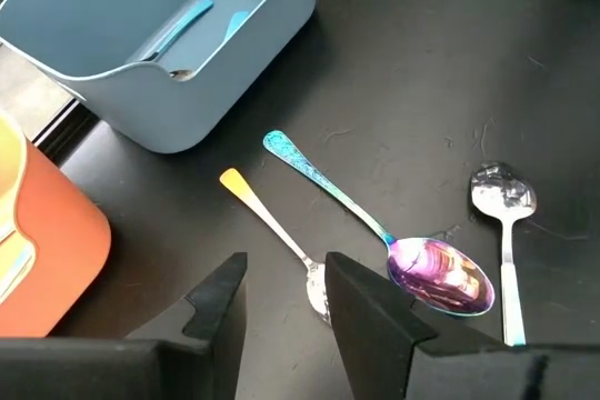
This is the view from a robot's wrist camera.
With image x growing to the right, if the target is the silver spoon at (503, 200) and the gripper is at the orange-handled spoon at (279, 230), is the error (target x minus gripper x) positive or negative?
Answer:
positive
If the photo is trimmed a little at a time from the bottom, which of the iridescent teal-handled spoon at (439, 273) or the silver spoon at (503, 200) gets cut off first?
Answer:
the iridescent teal-handled spoon
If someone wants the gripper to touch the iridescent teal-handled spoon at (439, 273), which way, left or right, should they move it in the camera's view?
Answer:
right
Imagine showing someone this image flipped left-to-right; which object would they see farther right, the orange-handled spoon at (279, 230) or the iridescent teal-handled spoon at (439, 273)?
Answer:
the orange-handled spoon
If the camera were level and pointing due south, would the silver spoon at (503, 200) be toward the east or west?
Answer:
west
